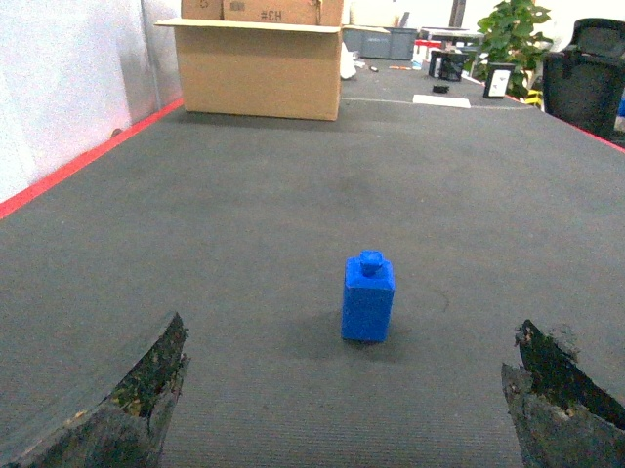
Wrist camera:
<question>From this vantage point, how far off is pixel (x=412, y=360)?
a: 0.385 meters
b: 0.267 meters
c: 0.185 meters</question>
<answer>a</answer>
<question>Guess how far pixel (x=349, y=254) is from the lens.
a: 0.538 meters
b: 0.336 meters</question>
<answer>a</answer>
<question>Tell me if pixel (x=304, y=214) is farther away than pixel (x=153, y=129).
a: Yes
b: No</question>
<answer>b</answer>
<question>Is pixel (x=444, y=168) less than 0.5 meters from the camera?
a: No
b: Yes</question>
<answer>a</answer>
